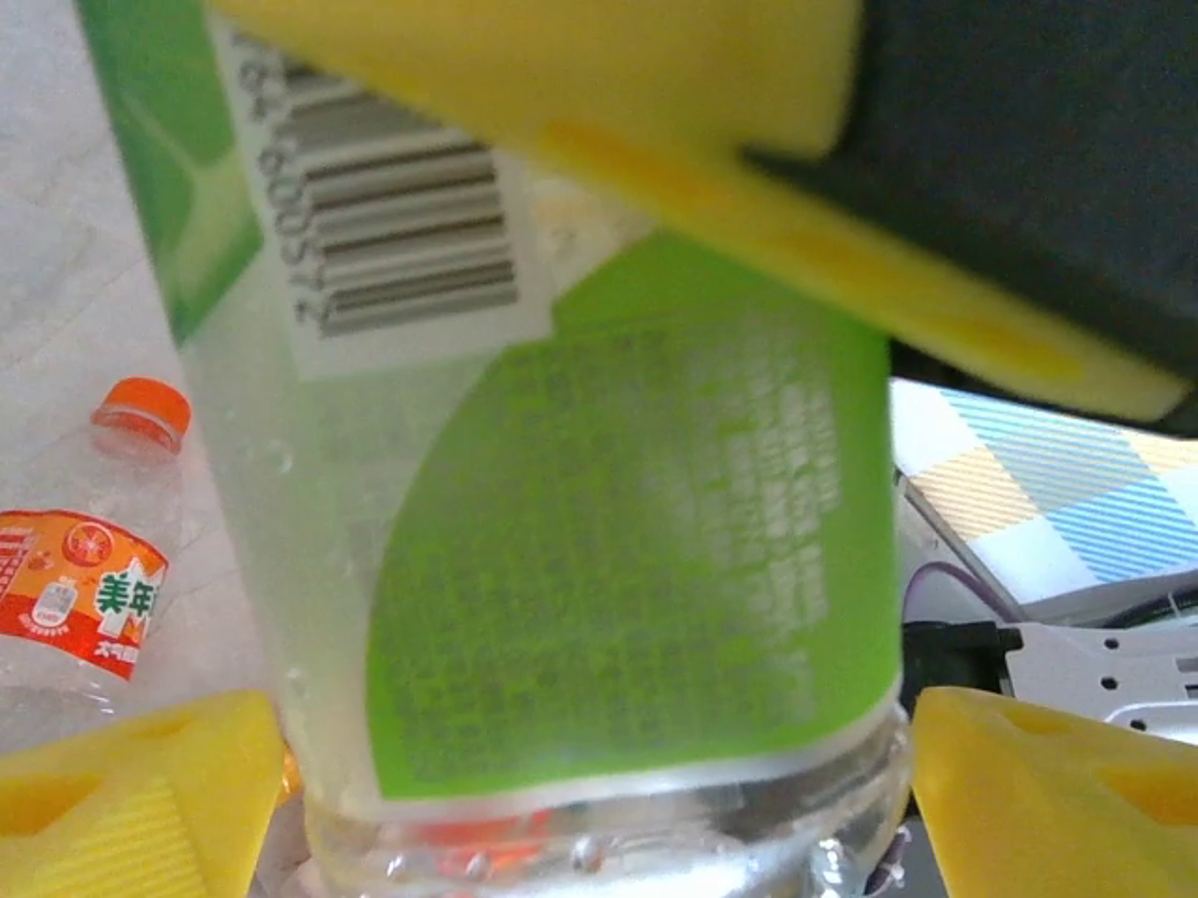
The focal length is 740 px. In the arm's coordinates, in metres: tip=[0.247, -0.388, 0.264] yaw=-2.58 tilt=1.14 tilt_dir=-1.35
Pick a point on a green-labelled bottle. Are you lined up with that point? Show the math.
Green-labelled bottle: at (618, 562)
Going straight down, the gripper lands at: (197, 853)
Error right in the picture ≈ -0.025 m (as if seen from straight overhead; perspective puts the point's pixel right of the landing spot)
Error up in the picture ≈ 0.003 m
Picture right, in the arm's axes = (cos(yaw), sin(yaw)) = (cos(-2.58), sin(-2.58)) = (-0.846, -0.533)
Picture up, in the arm's axes = (-sin(yaw), cos(yaw)) = (0.533, -0.846)
Move = error right × picture right + error up × picture up = -0.025 × (-0.846, -0.533) + 0.003 × (0.533, -0.846) = (0.023, 0.011) m
New position = tip + move = (0.247, -0.388) + (0.023, 0.011) = (0.270, -0.377) m
Distance to move = √(0.023² + 0.011²) = 0.025 m
Lined up (within 0.02 m)? 0.025 ≥ 0.02, so no
